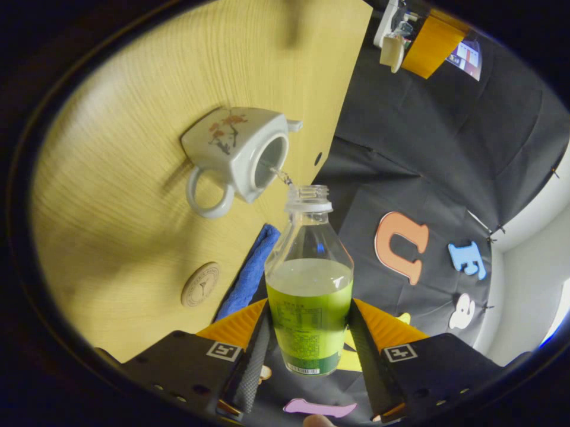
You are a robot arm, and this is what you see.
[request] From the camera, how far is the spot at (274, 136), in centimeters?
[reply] Around 11.4 cm.
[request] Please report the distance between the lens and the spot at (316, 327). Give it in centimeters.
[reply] Around 10.1 cm.
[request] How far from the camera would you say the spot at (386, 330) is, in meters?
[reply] Around 0.077 m.
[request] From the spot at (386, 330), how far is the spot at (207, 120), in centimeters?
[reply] Around 19.4 cm.
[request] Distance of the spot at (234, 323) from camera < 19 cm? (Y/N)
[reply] Y.
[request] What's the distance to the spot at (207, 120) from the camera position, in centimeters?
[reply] Around 11.3 cm.
